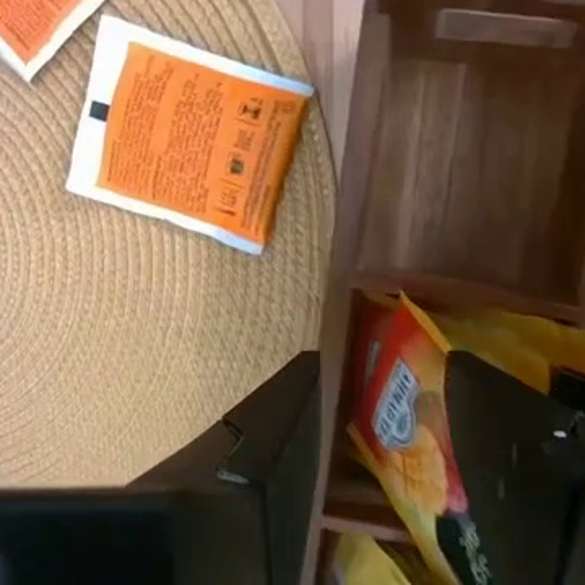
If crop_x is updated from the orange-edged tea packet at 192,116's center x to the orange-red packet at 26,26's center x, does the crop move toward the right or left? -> left
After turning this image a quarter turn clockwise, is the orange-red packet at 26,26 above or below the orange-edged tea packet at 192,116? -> above
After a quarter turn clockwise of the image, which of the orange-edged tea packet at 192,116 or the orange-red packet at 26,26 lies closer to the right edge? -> the orange-red packet
